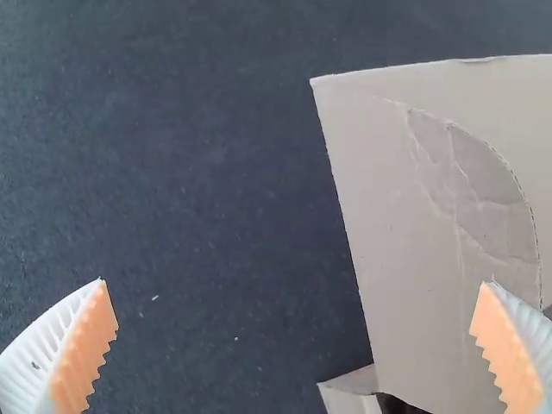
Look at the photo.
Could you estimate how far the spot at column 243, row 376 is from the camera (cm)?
That's 25.7 centimetres.

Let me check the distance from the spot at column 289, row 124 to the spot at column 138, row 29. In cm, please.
Just about 14.0 centimetres.

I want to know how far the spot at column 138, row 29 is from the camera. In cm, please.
Maybe 31.5 centimetres.

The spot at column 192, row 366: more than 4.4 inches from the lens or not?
Yes

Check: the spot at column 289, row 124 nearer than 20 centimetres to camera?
No

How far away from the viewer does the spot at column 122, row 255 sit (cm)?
26.4 centimetres, roughly.

